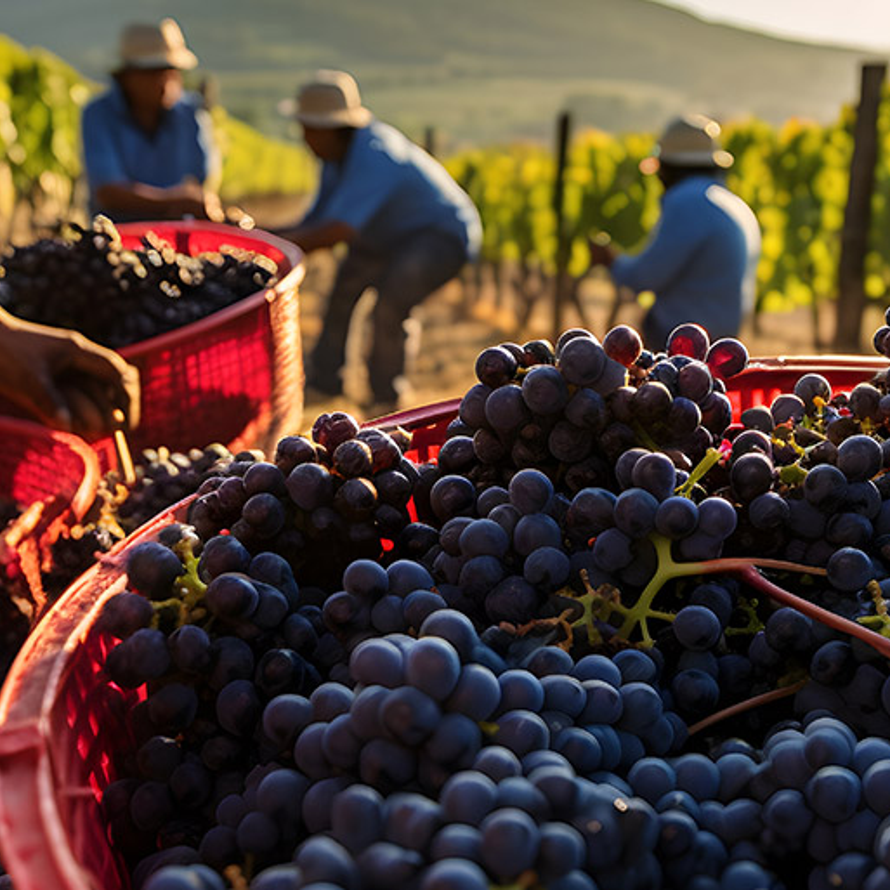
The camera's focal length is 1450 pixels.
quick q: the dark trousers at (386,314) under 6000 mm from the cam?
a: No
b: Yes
b

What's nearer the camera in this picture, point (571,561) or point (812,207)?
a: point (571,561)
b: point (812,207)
a

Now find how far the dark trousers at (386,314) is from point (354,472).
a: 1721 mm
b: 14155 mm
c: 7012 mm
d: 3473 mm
d

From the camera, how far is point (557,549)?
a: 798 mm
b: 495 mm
a

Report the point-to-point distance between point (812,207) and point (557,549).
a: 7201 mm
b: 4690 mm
b

